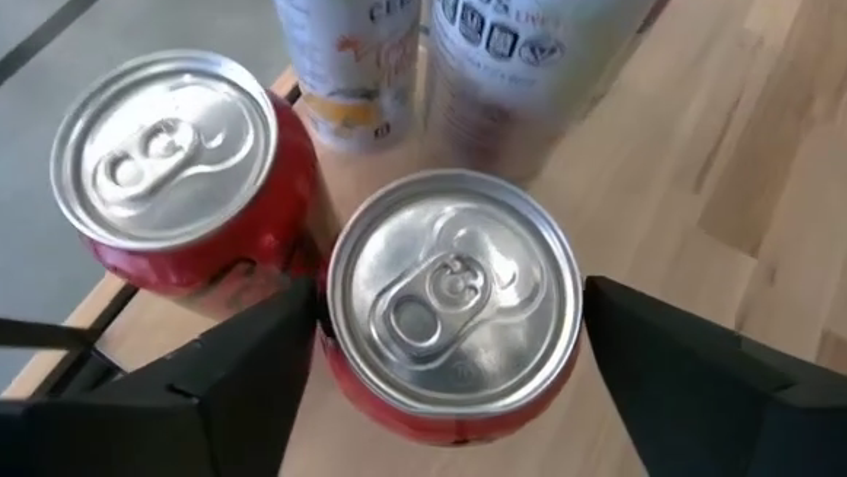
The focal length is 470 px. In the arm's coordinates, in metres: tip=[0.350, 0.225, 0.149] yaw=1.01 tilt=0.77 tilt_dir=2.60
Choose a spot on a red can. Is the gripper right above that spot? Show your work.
Red can: at (452, 302)
Where the gripper would land: (455, 301)
Offset right in the picture ≈ -0.002 m
Offset up in the picture ≈ -0.006 m
Picture right, in the arm's axes = (cos(yaw), sin(yaw)) = (cos(1.01), sin(1.01)) = (0.532, 0.847)
Picture up, in the arm's axes = (-sin(yaw), cos(yaw)) = (-0.847, 0.532)
Move = offset right · picture right + offset up · picture up = -0.002 · (0.532, 0.847) + (-0.006) · (-0.847, 0.532) = (0.004, -0.005) m
New position = tip + move = (0.350, 0.225) + (0.004, -0.005) = (0.354, 0.220) m
Length of the move = √(0.004² + (-0.005)²) = 0.006 m
Lined up (within 0.02 m)? 0.006 < 0.02, so yes
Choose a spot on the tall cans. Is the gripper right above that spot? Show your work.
Tall cans: at (540, 25)
Where the gripper would land: (455, 301)
Offset right in the picture ≈ 0.019 m
Offset up in the picture ≈ 0.054 m
Picture right, in the arm's axes = (cos(yaw), sin(yaw)) = (cos(1.01), sin(1.01)) = (0.532, 0.847)
Picture up, in the arm's axes = (-sin(yaw), cos(yaw)) = (-0.847, 0.532)
Move = offset right · picture right + offset up · picture up = 0.019 · (0.532, 0.847) + 0.054 · (-0.847, 0.532) = (-0.036, 0.045) m
New position = tip + move = (0.350, 0.225) + (-0.036, 0.045) = (0.314, 0.270) m
Length of the move = √((-0.036)² + 0.045²) = 0.058 m
Lined up (within 0.02 m)? 0.058 ≥ 0.02, so no
